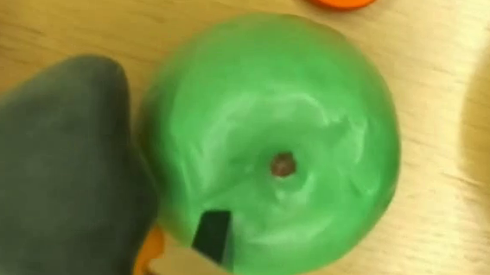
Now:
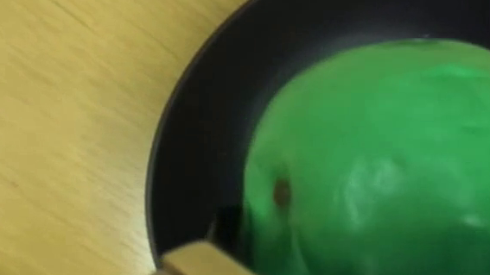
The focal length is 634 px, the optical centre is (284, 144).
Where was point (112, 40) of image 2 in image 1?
[473, 154]
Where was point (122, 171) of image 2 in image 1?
out of view
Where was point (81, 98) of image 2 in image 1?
[460, 224]
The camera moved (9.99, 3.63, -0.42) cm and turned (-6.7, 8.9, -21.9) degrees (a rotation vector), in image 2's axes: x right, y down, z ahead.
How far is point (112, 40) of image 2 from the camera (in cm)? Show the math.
In image 1: (473, 154)
Lens distortion: small
Corrected for the turn = (473, 154) rotated by (6.7, -8.9, 21.9) degrees = (369, 132)
Parallax in x = 369 - 112 = 257 px
Pixels from centre = 369 - 284 = 85 px
Depth = (focal length · move right - pixels from centre · move ahead) / parallax = (634 · 9.99 - 85 · (-0.42)) / 257 = (6333.66 - (-35.7)) / 257 = 6369.36 / 257 = 24.8 cm
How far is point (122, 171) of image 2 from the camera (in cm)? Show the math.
In image 1: out of view, so can't triangulate
Estimated depth ≈ 26.7 cm
